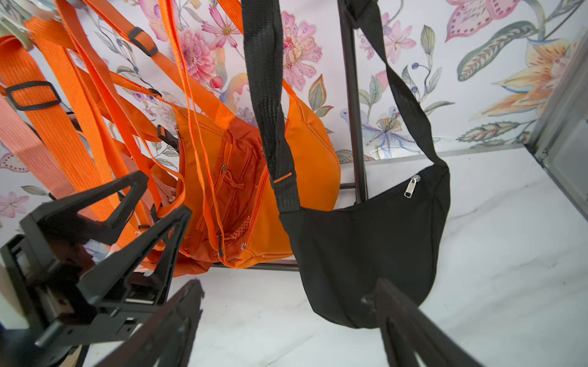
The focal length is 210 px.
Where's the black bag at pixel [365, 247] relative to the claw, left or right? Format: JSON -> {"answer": "right"}
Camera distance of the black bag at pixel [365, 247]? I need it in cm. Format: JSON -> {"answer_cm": 31.6}
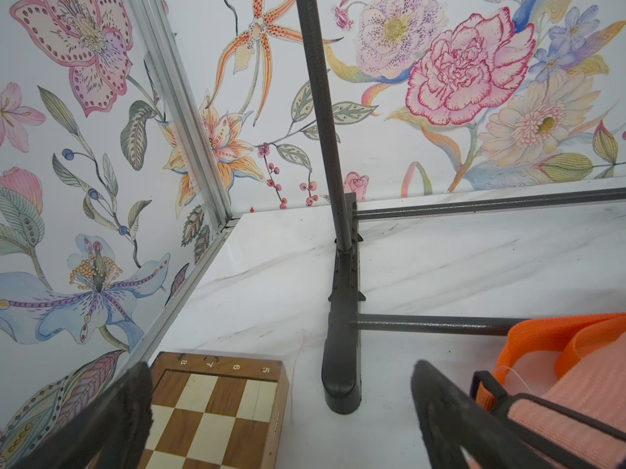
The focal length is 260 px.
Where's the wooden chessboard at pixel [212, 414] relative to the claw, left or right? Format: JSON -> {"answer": "left"}
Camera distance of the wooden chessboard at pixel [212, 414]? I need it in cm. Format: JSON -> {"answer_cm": 18.5}
